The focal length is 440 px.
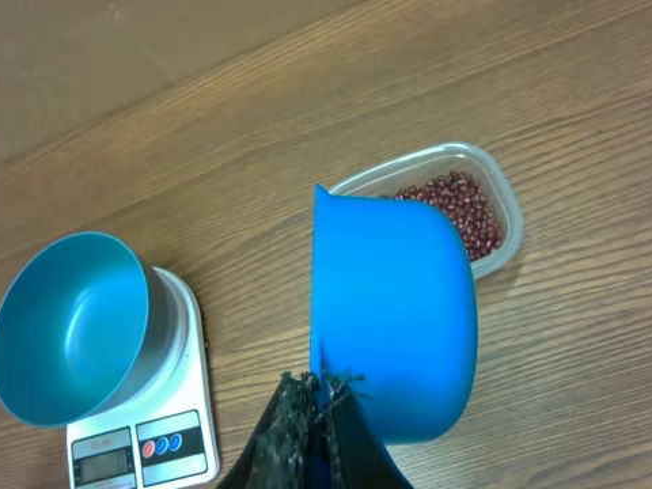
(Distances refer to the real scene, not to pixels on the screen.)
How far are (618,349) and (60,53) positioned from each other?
0.656 m

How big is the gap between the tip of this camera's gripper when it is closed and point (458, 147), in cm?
31.4

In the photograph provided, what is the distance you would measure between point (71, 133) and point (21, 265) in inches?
7.70

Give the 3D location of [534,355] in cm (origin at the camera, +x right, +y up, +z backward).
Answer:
(17.2, -9.1, -36.3)

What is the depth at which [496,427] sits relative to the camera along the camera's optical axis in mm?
354

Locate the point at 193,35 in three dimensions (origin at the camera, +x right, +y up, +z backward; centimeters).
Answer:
(-16.4, 25.8, -54.1)

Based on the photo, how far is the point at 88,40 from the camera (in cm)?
51.5

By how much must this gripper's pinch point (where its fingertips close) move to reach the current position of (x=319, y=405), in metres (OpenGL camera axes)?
(-0.001, 0.004, 0.013)

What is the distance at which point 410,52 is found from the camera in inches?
19.80

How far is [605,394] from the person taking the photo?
0.340m

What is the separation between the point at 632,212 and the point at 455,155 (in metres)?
0.163

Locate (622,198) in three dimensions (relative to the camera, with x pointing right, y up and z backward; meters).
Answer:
(0.261, 0.040, -0.384)

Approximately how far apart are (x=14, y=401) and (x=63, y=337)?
8.0cm

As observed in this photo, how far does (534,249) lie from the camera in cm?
39.1

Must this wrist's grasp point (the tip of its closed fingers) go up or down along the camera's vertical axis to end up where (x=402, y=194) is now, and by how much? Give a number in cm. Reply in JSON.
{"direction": "up", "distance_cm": 7.9}

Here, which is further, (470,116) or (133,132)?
(133,132)

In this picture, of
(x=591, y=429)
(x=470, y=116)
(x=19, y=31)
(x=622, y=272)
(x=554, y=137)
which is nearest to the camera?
(x=591, y=429)

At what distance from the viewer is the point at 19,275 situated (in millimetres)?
411

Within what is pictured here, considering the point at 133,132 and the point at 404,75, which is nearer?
the point at 404,75

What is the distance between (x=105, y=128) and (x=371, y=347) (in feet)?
2.049

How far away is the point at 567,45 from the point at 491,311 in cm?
29.1

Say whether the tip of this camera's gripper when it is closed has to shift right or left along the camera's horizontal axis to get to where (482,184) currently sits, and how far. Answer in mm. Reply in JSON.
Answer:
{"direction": "right", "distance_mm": 132}

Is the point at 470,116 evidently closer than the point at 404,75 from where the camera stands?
Yes

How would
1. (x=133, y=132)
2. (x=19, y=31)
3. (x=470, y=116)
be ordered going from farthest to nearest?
1. (x=133, y=132)
2. (x=19, y=31)
3. (x=470, y=116)

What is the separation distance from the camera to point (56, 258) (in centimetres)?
42.1

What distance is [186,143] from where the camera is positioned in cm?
55.1

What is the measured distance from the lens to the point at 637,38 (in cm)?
43.1
